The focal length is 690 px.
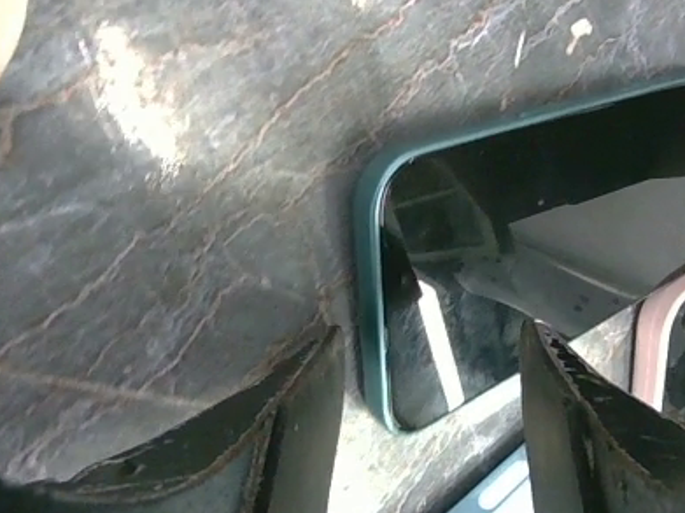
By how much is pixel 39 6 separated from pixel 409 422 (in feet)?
0.38

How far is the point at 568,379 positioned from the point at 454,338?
62 mm

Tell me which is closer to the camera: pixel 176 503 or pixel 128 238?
pixel 176 503

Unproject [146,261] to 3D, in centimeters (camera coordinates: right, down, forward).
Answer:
(-3.4, 0.1, 12.5)

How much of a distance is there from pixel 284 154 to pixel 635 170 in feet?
0.36

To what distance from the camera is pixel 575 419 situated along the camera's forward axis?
8.9 cm

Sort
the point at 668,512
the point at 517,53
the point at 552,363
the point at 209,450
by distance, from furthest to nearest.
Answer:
the point at 517,53, the point at 552,363, the point at 209,450, the point at 668,512

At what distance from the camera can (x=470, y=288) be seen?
0.16m

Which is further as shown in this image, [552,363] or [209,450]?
[552,363]

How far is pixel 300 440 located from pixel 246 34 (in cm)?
6.9

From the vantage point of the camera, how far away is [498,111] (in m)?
0.16

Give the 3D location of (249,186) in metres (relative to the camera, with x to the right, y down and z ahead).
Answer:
(-0.017, -0.013, 0.132)

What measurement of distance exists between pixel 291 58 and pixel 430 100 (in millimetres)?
36

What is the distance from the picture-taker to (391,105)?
14.4 centimetres

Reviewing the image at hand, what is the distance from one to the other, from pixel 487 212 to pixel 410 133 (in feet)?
0.09

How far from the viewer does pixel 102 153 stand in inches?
4.55

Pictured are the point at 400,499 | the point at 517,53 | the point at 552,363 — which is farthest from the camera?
the point at 400,499

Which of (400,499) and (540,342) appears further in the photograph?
(400,499)

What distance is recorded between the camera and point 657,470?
70 millimetres

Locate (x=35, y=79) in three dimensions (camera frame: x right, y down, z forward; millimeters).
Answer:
(-45, -26, 107)

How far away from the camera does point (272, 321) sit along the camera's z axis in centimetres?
14.4

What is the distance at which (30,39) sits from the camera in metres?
0.10

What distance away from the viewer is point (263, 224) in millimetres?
136
